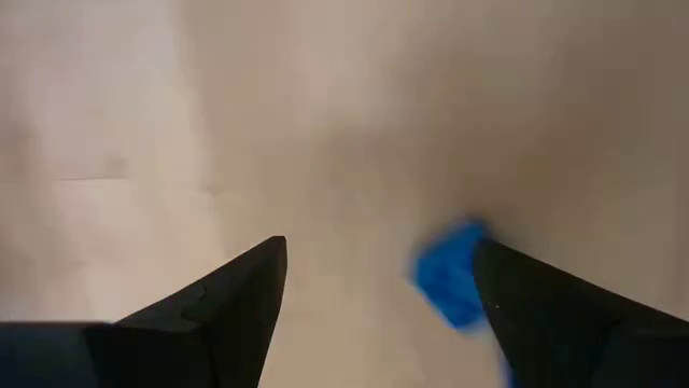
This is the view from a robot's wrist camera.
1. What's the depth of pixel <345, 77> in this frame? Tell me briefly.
Depth: 138 mm.
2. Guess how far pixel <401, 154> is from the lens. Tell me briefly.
About 143 mm from the camera.
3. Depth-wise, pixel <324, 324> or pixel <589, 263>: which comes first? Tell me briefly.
Looks like pixel <589, 263>.
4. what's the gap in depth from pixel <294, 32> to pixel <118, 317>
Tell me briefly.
67 mm farther.
